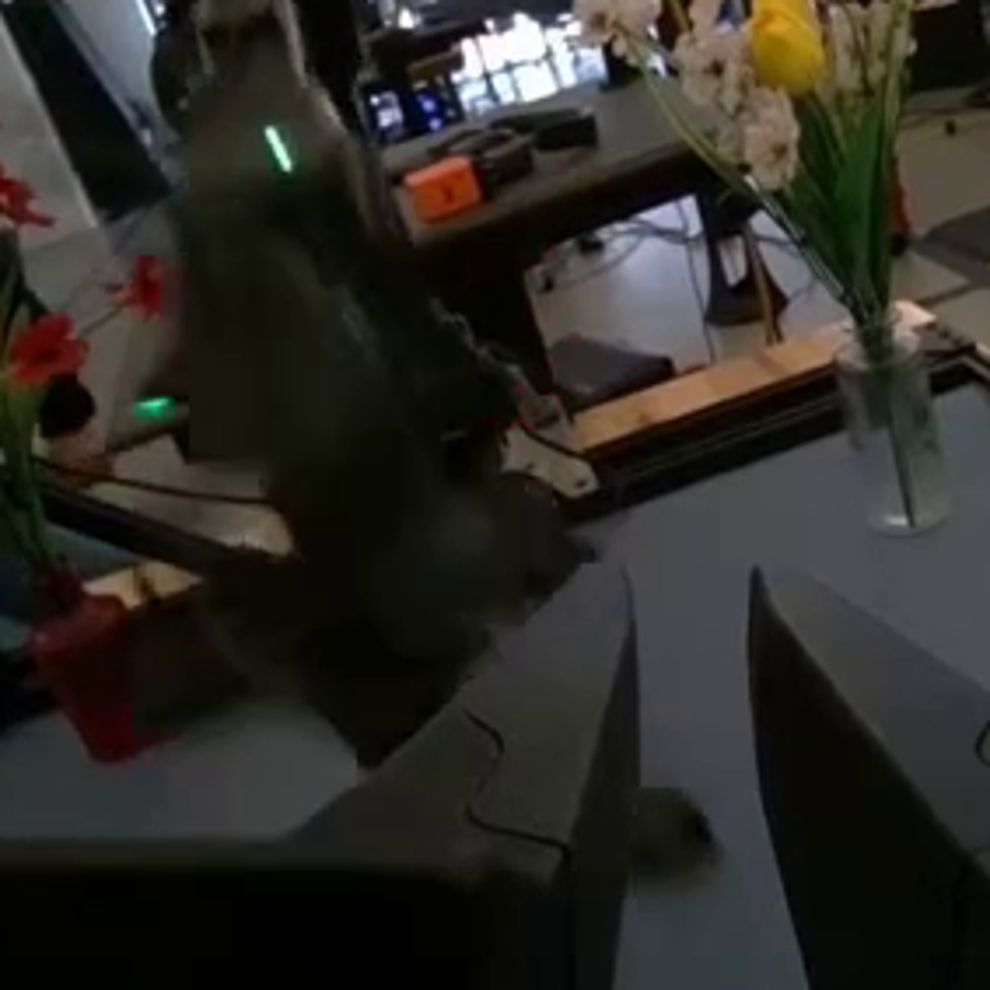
Input: If something were placed exactly halfway between the yellow bud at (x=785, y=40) and the red vase, would it appear to the left of the yellow bud?
Output: yes
Input: If the red vase were slid straight toward the yellow bud, would it move left or right across the image?
Output: right
Input: Trimming the picture strip by strip from its top, does the yellow bud survive longer than the red vase?
Output: no
